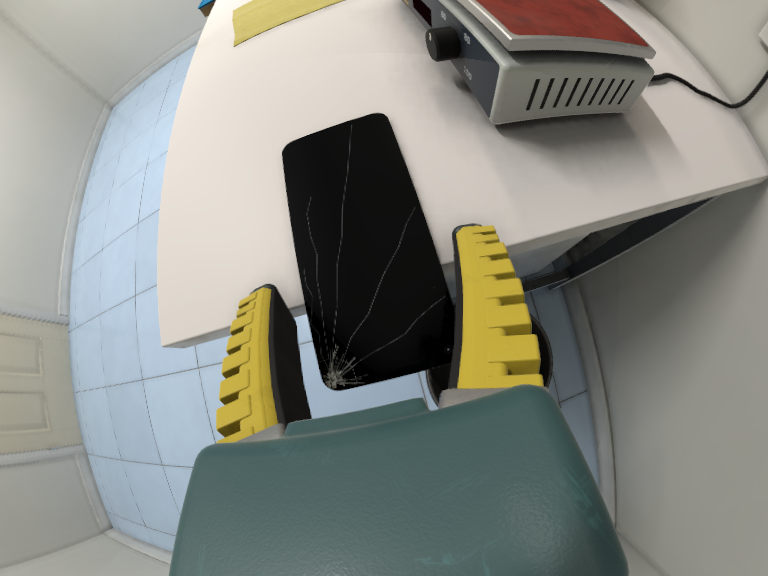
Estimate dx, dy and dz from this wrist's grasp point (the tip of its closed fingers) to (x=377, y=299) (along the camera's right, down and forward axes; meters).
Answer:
(0.004, 0.008, 0.007)

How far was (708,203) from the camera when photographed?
22.6 centimetres

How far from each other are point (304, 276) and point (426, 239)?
6.7 cm

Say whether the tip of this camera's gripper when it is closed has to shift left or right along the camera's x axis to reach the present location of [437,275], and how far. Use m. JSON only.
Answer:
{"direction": "right", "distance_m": 0.034}

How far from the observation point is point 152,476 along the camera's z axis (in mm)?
912

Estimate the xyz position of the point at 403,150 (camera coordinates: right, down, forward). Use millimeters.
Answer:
(12, -82, 165)

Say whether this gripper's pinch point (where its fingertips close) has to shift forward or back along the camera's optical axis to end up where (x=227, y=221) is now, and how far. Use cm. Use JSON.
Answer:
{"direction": "forward", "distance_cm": 3.4}

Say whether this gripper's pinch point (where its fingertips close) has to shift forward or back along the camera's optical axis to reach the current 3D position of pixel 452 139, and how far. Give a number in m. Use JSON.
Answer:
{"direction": "forward", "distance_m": 0.022}

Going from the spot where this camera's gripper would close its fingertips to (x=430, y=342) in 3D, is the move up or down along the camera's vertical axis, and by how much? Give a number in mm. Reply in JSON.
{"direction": "down", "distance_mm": 28}

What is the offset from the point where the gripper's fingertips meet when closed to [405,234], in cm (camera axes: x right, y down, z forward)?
(1.9, -2.5, 1.2)

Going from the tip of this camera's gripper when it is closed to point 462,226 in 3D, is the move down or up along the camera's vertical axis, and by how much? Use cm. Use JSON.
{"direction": "up", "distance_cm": 2.5}

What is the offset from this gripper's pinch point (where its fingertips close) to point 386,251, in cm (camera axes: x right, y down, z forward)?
(0.9, -1.6, 1.1)

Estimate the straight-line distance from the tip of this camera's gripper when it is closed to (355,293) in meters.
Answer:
0.01

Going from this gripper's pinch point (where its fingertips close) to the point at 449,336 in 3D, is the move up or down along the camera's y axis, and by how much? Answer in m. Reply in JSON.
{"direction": "down", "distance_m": 0.025}

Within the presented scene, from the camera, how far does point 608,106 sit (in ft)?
0.45

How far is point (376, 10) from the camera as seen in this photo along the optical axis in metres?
0.20

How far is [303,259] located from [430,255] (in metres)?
0.07

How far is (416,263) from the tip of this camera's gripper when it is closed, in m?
0.03

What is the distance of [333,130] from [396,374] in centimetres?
15.2

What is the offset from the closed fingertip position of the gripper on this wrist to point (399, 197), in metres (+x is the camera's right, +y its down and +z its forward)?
(0.016, -0.047, 0.016)
